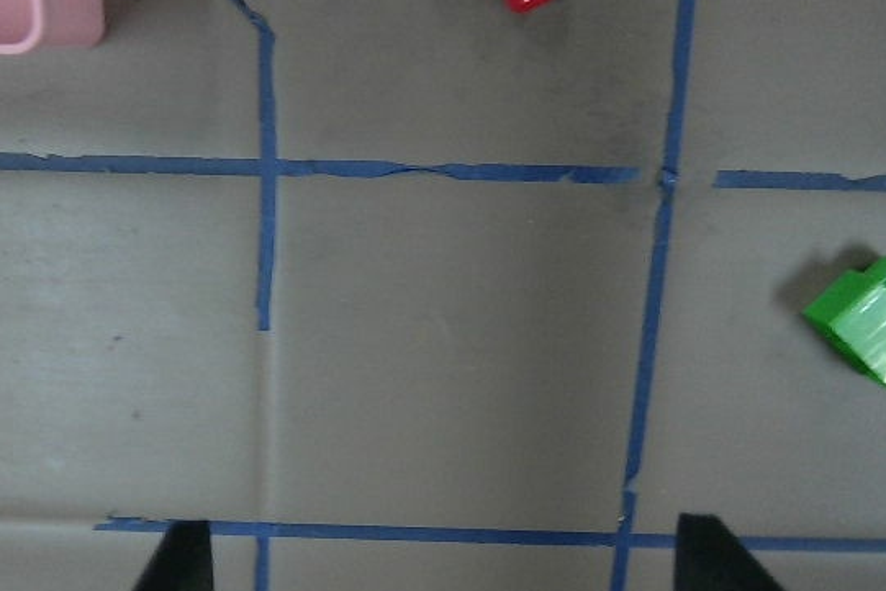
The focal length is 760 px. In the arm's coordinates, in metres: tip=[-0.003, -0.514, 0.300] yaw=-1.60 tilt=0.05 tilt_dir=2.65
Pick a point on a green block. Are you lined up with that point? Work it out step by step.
Green block: at (858, 315)
Spot straight below the gripper: (414, 278)
Error right in the picture ~ 0.256 m
Error up in the picture ~ -0.023 m
Picture right, in the arm's axes = (cos(yaw), sin(yaw)) = (cos(-1.60), sin(-1.60)) = (-0.029, -1.000)
Picture up, in the arm's axes = (-sin(yaw), cos(yaw)) = (1.000, -0.029)
Move = error right * picture right + error up * picture up = 0.256 * (-0.029, -1.000) + (-0.023) * (1.000, -0.029) = (-0.030, -0.255) m
Target = tip + move = (-0.003, -0.514) + (-0.030, -0.255) = (-0.033, -0.769) m
Length of the move = sqrt((-0.030)**2 + (-0.255)**2) = 0.257 m
Lined up (within 0.02 m)? 0.257 >= 0.02, so no
